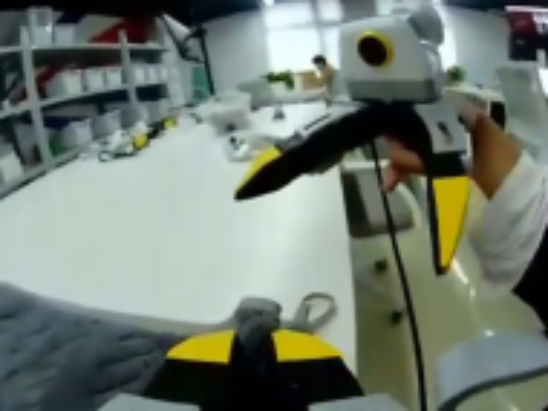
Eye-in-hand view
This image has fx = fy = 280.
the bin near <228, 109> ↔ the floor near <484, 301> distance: 1401 millimeters
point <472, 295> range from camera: 1058 millimeters
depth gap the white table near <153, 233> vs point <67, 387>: 219 millimeters
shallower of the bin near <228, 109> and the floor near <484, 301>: the bin
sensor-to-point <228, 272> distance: 237 millimeters
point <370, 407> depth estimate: 53 millimeters
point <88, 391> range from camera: 102 millimeters
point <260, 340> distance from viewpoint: 106 millimeters
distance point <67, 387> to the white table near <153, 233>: 232 millimeters
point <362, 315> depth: 1071 millimeters
